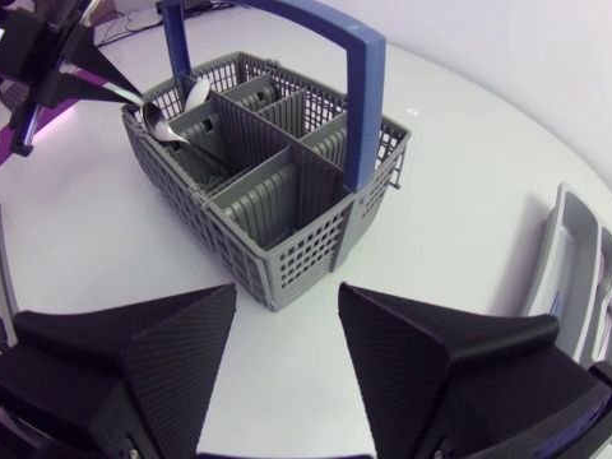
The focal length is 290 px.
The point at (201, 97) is 114 millimetres above the tabletop.
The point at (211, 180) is 33 millimetres above the tabletop.
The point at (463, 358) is 200 millimetres above the tabletop.
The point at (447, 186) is 0 millimetres above the tabletop.
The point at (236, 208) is 93 millimetres above the tabletop.
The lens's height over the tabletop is 247 millimetres.
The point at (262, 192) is 92 millimetres above the tabletop.
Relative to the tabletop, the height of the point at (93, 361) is 205 millimetres.
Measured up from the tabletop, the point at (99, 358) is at 206 millimetres.
